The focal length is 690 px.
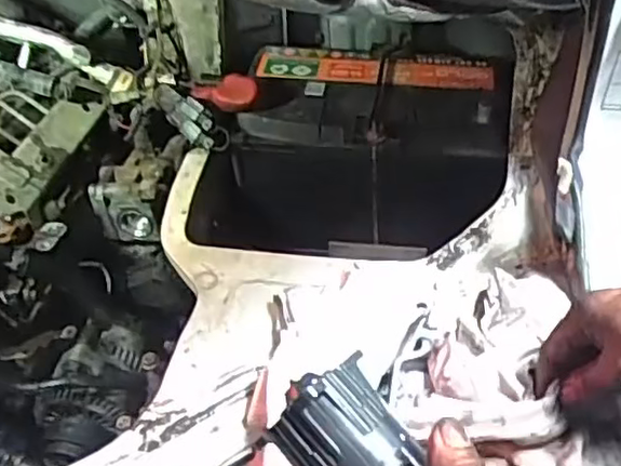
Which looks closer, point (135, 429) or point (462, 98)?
point (135, 429)

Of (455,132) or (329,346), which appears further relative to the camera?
(455,132)

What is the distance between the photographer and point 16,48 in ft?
2.971

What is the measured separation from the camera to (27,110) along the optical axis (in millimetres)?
912

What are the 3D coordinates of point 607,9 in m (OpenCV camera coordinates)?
(0.244, -0.184, 0.548)

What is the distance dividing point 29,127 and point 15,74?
0.212ft

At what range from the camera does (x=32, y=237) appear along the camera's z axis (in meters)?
0.809

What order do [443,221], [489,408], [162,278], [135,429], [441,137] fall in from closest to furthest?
[489,408], [135,429], [441,137], [443,221], [162,278]

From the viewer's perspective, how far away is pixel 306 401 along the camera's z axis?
338mm

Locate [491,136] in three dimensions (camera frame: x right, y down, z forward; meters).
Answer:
(0.192, -0.102, 0.718)

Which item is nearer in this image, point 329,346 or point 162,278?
point 329,346

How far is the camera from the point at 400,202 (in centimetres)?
78.3

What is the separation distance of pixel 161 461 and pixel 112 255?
468 mm

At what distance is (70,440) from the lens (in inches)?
31.29

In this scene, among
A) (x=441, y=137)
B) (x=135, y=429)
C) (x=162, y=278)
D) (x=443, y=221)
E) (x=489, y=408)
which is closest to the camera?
(x=489, y=408)

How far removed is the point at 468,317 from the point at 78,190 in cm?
59.5

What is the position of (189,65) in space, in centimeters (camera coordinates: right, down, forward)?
(-14.0, -19.6, 82.5)

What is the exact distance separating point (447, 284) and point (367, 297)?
90 mm

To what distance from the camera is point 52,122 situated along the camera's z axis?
88.0cm

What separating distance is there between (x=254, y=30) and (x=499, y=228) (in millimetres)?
405

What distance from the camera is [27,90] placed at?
88.3cm

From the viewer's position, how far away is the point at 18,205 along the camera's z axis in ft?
2.589

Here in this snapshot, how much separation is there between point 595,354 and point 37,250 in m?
0.608
